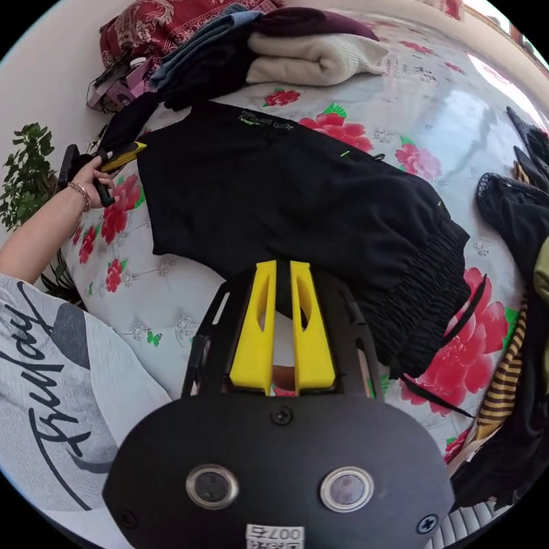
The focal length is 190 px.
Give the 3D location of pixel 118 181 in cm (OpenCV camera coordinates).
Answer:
(-47.2, -27.7, 41.6)

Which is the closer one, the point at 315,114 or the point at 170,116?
the point at 315,114

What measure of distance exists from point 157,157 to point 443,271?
560 mm

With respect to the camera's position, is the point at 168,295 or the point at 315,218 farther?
the point at 168,295

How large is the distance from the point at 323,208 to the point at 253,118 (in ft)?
0.798

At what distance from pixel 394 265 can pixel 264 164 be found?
0.233m

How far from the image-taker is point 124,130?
1.298 ft

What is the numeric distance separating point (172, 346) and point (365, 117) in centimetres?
51.1

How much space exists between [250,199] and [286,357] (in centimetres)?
22.1

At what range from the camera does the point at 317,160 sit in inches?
9.54

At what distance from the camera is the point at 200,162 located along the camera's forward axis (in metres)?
0.301

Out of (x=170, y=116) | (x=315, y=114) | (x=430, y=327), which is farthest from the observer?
(x=170, y=116)

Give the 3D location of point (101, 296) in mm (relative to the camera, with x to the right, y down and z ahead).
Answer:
(-413, 56, 344)

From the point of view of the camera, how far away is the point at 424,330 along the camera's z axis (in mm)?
160

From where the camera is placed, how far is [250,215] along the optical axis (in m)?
0.261

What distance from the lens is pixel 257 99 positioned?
32.1 centimetres

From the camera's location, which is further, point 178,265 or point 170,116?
point 170,116

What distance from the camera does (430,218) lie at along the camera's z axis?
0.171m

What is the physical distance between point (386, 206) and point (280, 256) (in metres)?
0.142

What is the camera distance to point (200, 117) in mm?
339

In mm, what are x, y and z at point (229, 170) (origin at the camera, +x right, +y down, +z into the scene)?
(-75, -171, 283)

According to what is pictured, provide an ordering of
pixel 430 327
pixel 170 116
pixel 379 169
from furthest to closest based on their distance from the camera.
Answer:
pixel 170 116, pixel 379 169, pixel 430 327

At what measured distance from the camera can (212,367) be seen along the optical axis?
64mm
